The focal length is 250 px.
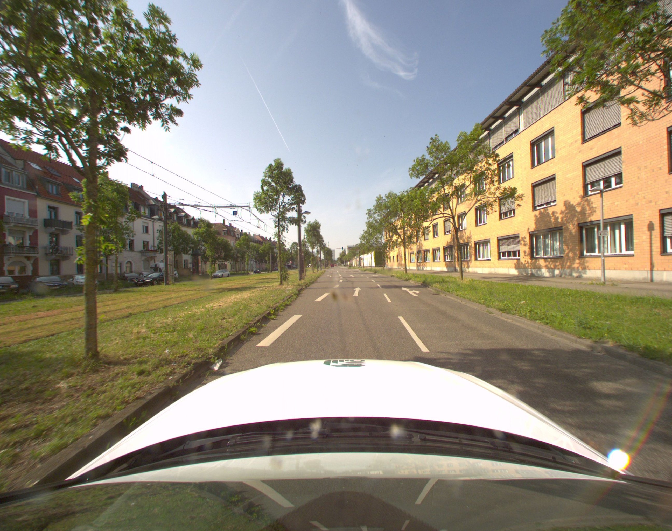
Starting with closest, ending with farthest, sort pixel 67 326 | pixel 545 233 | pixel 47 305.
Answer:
pixel 67 326
pixel 47 305
pixel 545 233

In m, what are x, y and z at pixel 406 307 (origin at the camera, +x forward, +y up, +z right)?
(9.01, -1.55, 2.35)

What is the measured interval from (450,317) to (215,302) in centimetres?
885

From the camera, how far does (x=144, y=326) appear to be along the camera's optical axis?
20.3 feet

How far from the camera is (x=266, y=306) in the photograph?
8434 millimetres

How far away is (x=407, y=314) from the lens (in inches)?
306

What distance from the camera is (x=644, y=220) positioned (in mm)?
12090

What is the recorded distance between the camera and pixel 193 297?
43.7 feet

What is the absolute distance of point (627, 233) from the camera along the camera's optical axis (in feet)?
43.8

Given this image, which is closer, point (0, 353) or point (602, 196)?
point (0, 353)

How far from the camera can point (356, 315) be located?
7621mm

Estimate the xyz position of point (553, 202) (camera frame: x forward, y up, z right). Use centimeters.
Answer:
(1739, 419, 1471)

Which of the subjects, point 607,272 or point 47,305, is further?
point 607,272

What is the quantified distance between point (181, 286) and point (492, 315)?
73.9 feet

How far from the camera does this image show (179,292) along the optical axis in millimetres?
16572

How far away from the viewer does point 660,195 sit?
11.5m

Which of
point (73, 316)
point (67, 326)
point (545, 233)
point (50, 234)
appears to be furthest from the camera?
point (50, 234)

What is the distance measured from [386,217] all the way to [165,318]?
25363mm

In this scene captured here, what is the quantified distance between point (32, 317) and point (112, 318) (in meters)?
3.42

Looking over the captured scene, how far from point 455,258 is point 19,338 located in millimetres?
33058

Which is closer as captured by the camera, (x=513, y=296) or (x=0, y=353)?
(x=0, y=353)

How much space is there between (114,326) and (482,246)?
28296mm

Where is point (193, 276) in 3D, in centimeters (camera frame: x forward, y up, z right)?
(4491, -218, -2622)
